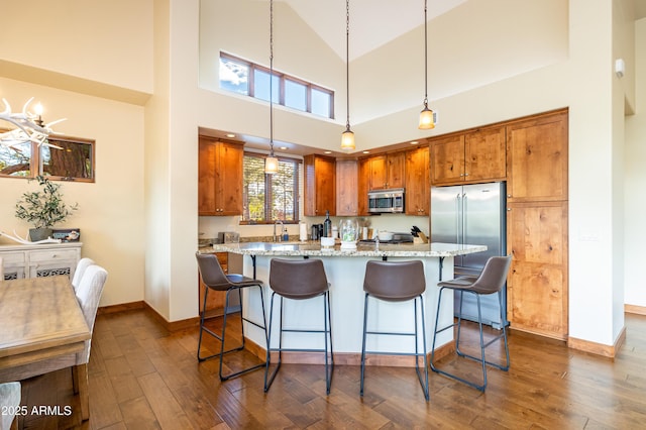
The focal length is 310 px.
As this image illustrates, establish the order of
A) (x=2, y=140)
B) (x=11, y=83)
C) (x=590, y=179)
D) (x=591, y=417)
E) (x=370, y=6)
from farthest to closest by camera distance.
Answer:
(x=370, y=6)
(x=11, y=83)
(x=590, y=179)
(x=2, y=140)
(x=591, y=417)

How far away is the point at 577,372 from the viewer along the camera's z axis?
8.71 ft

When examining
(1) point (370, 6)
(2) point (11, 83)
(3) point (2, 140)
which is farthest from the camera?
(1) point (370, 6)

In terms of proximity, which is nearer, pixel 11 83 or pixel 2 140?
pixel 2 140

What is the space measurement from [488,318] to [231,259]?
344 centimetres

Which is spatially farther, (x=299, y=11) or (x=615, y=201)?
(x=299, y=11)

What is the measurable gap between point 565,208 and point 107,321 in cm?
553

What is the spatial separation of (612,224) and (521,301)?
120cm

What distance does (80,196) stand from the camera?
4176mm

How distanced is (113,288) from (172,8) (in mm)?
3747

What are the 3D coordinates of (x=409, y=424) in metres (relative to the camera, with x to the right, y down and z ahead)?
(0.55, 1.34, 2.00)

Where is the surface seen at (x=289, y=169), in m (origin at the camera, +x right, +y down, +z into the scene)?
(-0.63, -0.86, 5.83)

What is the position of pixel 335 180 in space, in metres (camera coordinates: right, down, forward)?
(0.24, -0.66, 5.96)

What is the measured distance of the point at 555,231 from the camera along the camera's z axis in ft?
11.0

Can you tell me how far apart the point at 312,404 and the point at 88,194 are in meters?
4.04

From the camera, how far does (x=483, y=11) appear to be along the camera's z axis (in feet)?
14.4

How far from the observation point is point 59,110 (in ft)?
13.2

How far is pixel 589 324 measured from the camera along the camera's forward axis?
3070 millimetres

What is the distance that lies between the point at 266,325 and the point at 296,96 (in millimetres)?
4147

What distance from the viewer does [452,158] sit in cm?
421

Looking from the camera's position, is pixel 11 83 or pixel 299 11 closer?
pixel 11 83

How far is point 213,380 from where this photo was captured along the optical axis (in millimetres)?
2574

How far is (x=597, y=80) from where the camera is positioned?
3.02 m
